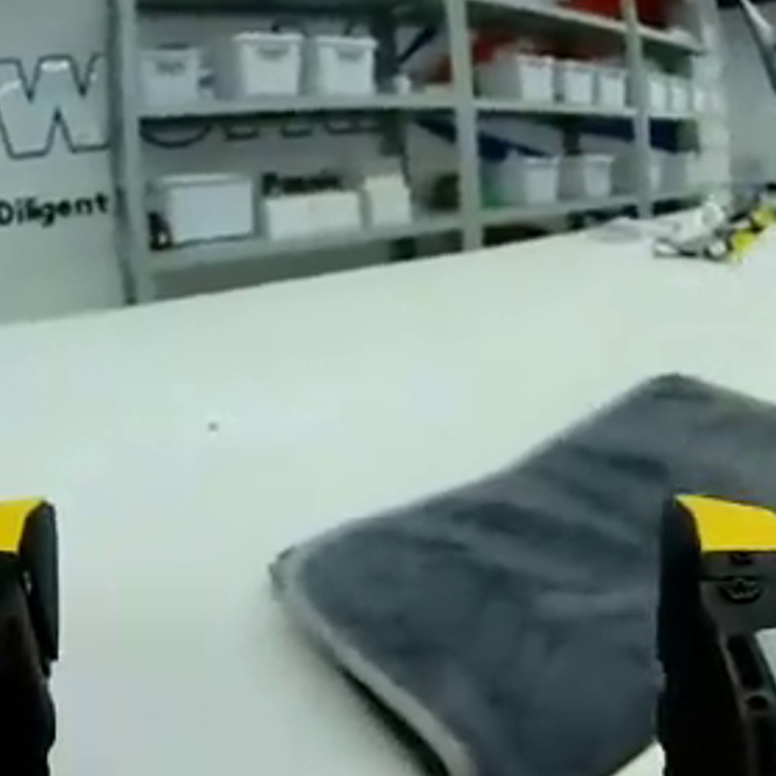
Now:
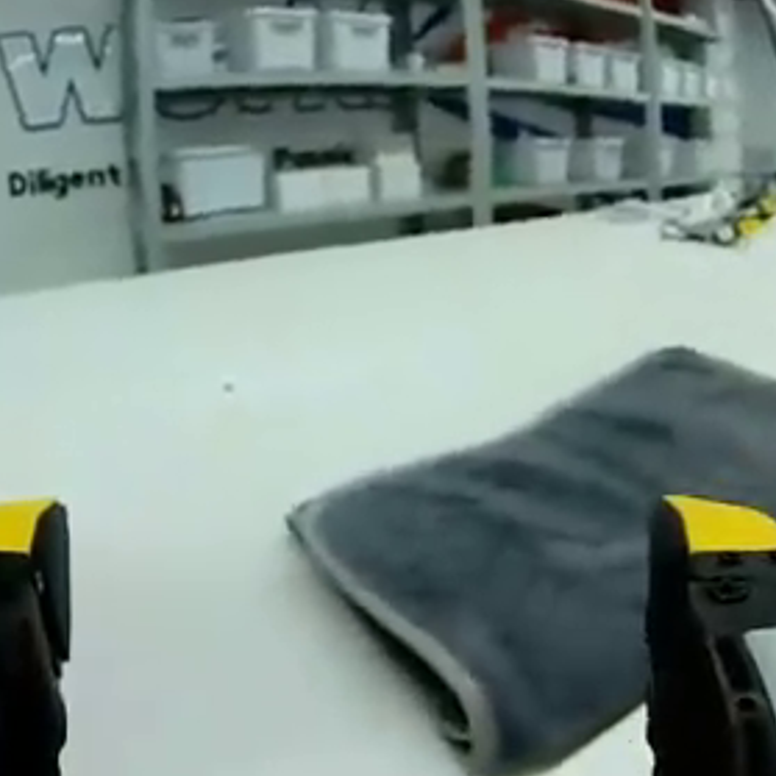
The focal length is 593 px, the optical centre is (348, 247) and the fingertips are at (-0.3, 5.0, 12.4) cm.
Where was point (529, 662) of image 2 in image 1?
[516, 722]
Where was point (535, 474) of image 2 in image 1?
[525, 517]
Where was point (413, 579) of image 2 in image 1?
[397, 632]
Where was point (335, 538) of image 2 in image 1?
[317, 588]
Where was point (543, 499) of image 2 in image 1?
[533, 544]
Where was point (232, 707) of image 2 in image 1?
[213, 764]
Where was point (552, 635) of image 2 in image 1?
[541, 692]
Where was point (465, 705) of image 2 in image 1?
[450, 767]
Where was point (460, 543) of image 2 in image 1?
[445, 592]
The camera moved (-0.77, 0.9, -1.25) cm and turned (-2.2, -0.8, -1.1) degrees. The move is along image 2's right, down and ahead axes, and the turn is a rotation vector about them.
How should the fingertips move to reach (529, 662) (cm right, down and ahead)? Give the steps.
In image 1: (516, 722)
Lens distortion: too large to triangulate
Depth by eye ≈ 16.8 cm
Right of the camera ≈ 6.5 cm
Down from the camera ≈ 15.0 cm
Offset = (right, down, depth) - fingertips = (6.5, 15.0, 16.8) - (-0.3, 5.0, 12.4) = (6.8, 10.0, 4.4) cm
If I closed now, would that point be between the fingertips? no
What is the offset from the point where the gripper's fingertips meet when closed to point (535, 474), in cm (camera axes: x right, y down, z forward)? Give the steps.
In image 1: (525, 517)
Lens distortion: too large to triangulate
Depth by eye ≈ 28.9 cm
Right of the camera ≈ 10.0 cm
Down from the camera ≈ 12.1 cm
Offset = (right, down, depth) - fingertips = (10.0, 12.1, 28.9) - (-0.3, 5.0, 12.4) = (10.3, 7.1, 16.5) cm
If I closed now, would that point be between the fingertips? no
